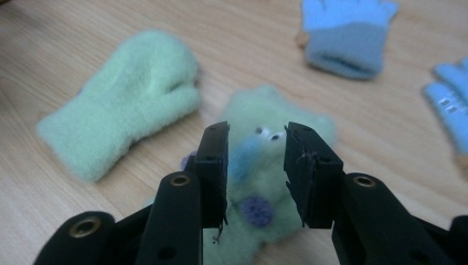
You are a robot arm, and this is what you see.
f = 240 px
### Measure how far the green mitten at pixel (x=140, y=93) and the blue plush glove at pixel (x=344, y=24) are from each other. Give it in cm.
18.2

### Length of the green mitten at pixel (x=140, y=93)? Give it in cm.
10.8

### which one closer to camera, the blue plush glove at pixel (x=344, y=24) or the green mitten at pixel (x=140, y=93)?
green mitten

